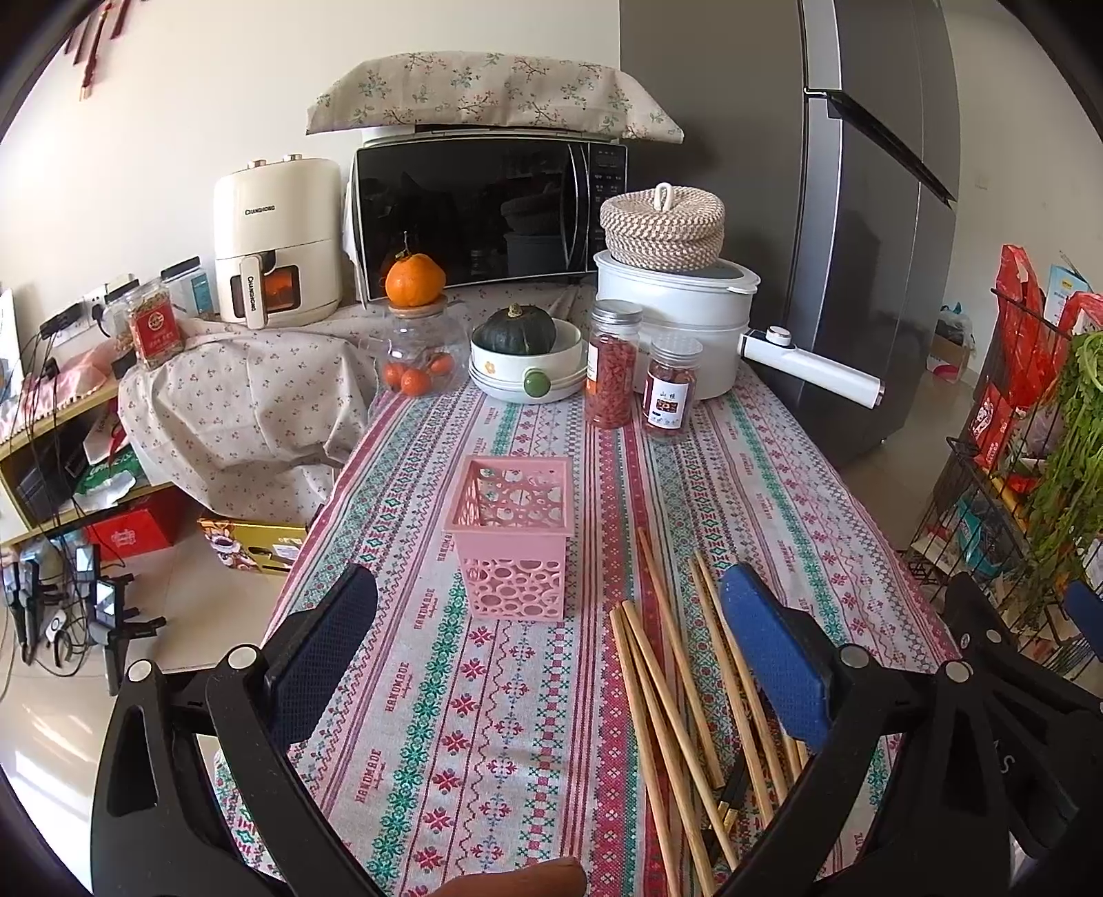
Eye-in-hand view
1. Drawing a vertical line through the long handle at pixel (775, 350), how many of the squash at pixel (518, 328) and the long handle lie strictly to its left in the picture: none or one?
One.
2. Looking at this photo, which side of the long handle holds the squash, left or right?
Left.
